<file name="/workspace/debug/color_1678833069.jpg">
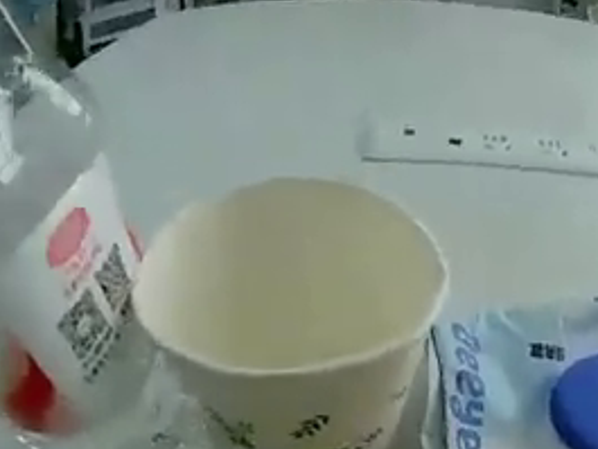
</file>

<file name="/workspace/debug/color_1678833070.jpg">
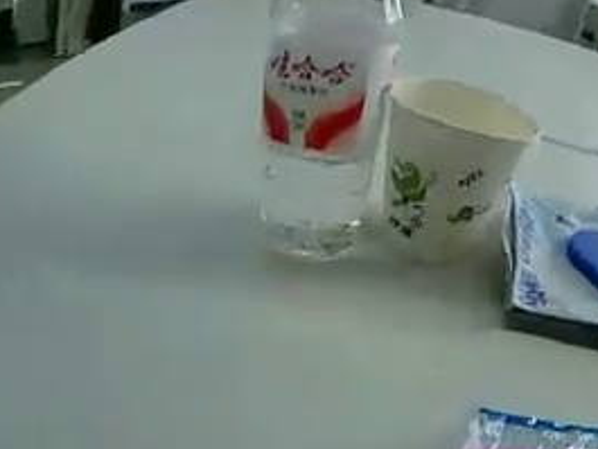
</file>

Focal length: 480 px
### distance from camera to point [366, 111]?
19.2cm.

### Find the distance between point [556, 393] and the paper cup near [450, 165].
11.3cm.

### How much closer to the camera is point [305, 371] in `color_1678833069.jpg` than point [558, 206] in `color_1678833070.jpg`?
19.3cm.

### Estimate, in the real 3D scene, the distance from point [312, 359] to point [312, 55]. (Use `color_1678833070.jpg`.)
12.2cm.

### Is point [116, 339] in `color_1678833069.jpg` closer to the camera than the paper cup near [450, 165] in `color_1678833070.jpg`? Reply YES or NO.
YES.

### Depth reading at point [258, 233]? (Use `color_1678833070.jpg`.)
26.2cm.

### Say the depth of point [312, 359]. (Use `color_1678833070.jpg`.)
19.4cm.

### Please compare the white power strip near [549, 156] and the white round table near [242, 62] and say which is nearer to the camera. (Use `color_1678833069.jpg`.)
The white power strip.

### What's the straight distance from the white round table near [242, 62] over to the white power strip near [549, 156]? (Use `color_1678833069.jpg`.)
34.9cm.

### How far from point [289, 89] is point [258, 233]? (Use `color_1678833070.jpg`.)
9.5cm.

